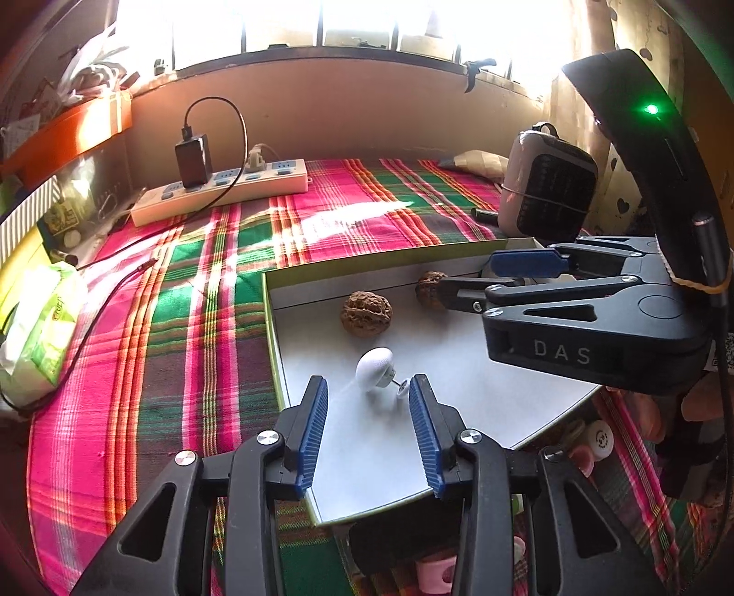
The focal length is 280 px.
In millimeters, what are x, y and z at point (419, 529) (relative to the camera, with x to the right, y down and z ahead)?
(22, 91, 90)

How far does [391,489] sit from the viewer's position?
0.119 m

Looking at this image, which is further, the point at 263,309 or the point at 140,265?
the point at 140,265

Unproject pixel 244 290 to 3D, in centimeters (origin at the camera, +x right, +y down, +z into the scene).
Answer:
(-9.5, -1.6, 20.5)

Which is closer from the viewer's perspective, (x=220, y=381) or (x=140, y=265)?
(x=220, y=381)

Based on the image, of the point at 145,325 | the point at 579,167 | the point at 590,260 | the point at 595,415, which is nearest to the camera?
the point at 590,260

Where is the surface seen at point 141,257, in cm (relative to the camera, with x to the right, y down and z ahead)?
(-24.4, -5.8, 23.1)

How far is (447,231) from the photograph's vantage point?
0.945ft

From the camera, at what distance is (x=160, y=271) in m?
0.217

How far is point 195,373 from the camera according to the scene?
0.510 feet

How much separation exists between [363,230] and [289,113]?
334 mm

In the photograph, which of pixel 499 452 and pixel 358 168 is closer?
pixel 499 452

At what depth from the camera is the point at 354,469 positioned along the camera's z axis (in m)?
0.125

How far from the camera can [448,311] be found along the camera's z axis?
203mm

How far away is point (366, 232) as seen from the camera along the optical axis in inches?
10.72

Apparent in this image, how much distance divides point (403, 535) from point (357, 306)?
125mm

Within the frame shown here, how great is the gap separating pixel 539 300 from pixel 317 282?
0.450 ft

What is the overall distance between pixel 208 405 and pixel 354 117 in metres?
0.516

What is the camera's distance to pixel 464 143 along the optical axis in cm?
51.1

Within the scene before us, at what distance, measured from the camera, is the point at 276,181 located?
31.2 cm

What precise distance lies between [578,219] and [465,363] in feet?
0.792

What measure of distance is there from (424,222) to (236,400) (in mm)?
252

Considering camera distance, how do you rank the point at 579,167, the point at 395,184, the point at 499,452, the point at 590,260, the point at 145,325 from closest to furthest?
the point at 499,452
the point at 590,260
the point at 145,325
the point at 579,167
the point at 395,184
